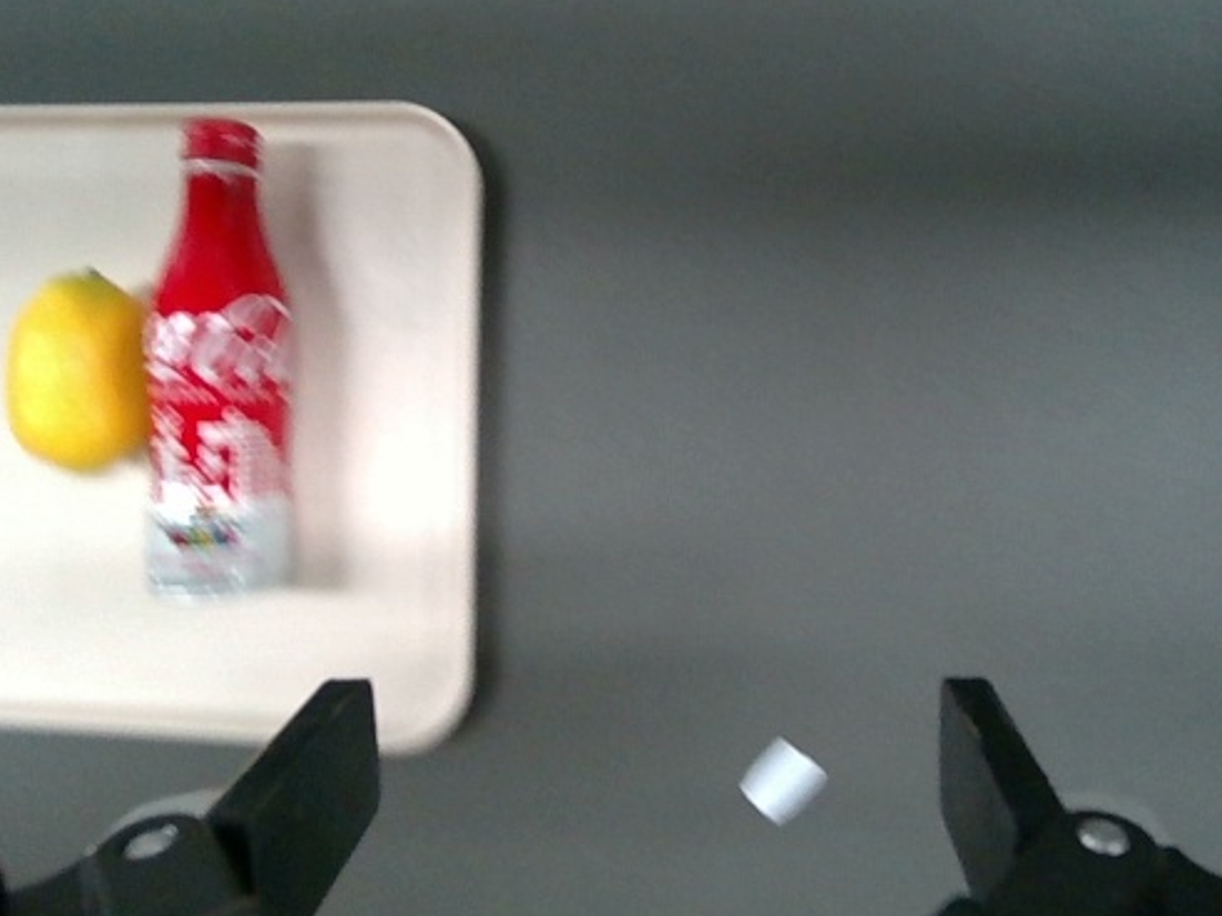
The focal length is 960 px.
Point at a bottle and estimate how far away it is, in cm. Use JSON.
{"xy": [217, 334], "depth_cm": 36.5}
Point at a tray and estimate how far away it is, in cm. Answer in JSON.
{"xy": [31, 616], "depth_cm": 41.8}
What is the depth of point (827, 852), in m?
0.39
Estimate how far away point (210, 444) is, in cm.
36.8
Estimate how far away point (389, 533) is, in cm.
40.7
